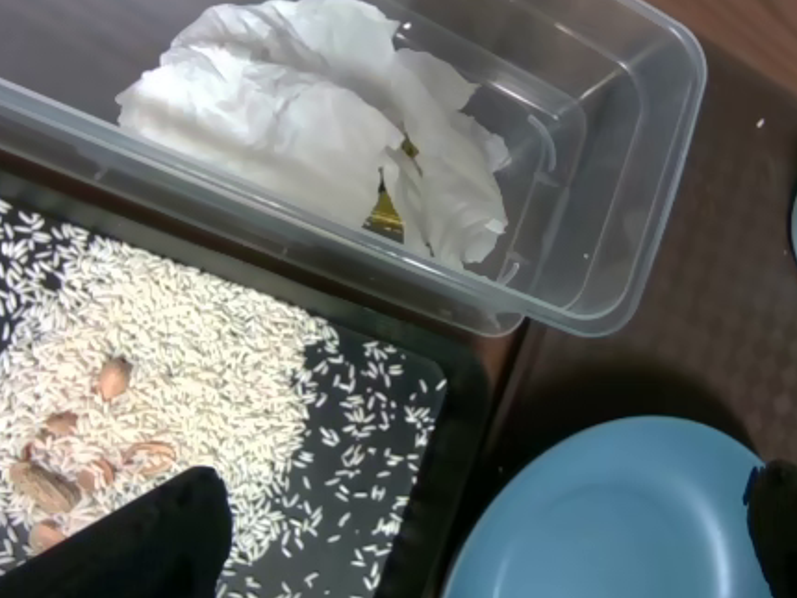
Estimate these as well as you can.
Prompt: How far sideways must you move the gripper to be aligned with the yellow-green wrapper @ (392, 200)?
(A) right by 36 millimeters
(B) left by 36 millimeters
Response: (B)

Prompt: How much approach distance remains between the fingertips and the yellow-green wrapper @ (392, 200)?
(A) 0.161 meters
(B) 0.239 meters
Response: (A)

